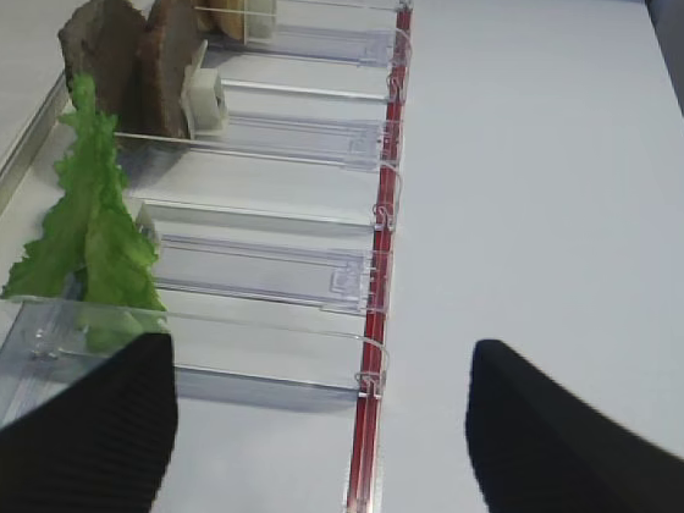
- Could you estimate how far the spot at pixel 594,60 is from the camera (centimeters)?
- Around 45.2 cm.
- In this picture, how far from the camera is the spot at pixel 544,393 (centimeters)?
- Around 9.6 cm.
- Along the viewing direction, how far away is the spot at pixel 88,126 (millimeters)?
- Around 276 mm.
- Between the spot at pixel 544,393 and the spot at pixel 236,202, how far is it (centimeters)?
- Around 29.1 cm.
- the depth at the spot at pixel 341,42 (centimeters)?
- Around 45.8 cm.
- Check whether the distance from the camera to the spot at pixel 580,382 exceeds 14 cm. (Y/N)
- Y.
